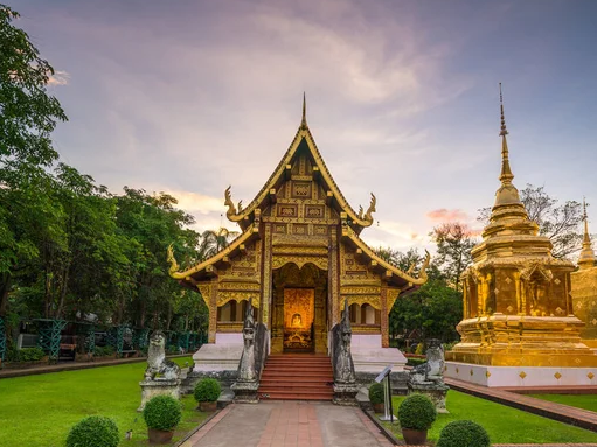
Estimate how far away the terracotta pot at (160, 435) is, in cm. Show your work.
Endpoints: (148, 436), (172, 438)
Actual size ~ 36.2 cm
Apparent size = sqrt((172 - 148)**2 + (438 - 436)**2) = 24 px
Focal length ~ 490 px
Depth = focal length * actual size / apparent size = 490 * 36.2 / 24 = 739.1 cm
